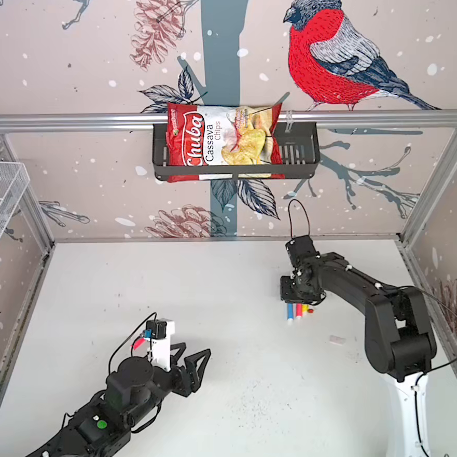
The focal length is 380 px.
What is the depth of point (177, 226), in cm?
124.9
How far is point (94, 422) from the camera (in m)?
0.592
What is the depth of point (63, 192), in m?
1.122
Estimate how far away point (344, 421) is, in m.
0.879
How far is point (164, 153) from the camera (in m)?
0.959
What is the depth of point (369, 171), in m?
1.101
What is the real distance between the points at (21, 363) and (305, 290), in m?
0.745
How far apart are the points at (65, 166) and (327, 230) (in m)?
0.847
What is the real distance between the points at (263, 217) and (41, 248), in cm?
74.3
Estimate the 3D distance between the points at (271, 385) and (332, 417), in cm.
15.9
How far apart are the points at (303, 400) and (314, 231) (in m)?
0.594
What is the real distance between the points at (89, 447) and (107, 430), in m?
0.038
